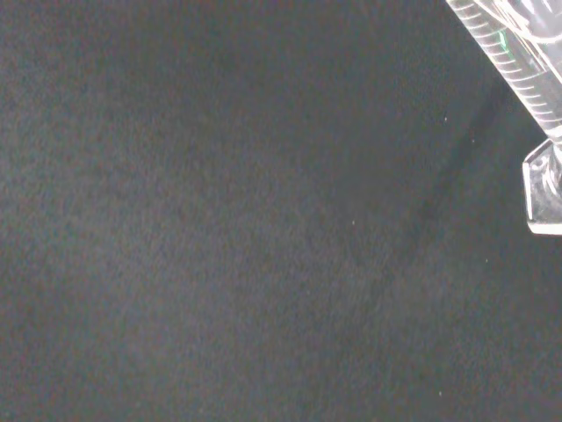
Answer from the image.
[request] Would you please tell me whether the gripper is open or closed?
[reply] I'm afraid that can't be determined, as no gripper fingers can be clearly made out in the photo.
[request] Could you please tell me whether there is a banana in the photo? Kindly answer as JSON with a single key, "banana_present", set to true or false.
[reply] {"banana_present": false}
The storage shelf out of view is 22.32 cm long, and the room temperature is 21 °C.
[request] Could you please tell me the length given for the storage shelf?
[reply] The storage shelf is given as 22.32 cm long.
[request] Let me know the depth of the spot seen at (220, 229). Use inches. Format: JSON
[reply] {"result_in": 10.7}
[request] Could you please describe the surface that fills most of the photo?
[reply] It is a plain, dark grey or black surface with a few tiny light specks.
